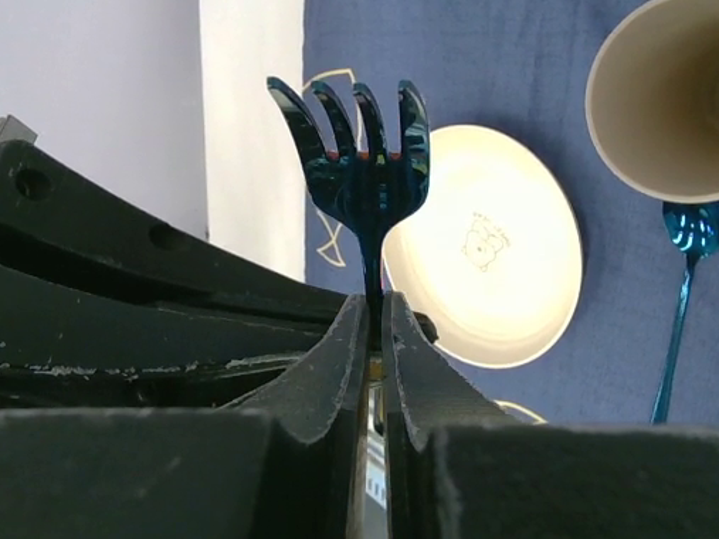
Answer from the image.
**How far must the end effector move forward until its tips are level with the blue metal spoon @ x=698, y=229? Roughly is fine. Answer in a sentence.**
In the pointing direction, the distance still to close between the jaws and the blue metal spoon @ x=698, y=229 is 130 mm.

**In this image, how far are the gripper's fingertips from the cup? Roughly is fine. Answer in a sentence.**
Distance from the claw tips to the cup is estimated at 277 mm.

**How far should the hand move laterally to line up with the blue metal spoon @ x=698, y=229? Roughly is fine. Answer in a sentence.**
The left/right displacement of the blue metal spoon @ x=698, y=229 relative to the tool tip is 191 mm to the right.

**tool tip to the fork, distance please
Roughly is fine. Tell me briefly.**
Distance from the fingertips to the fork: 40 mm.

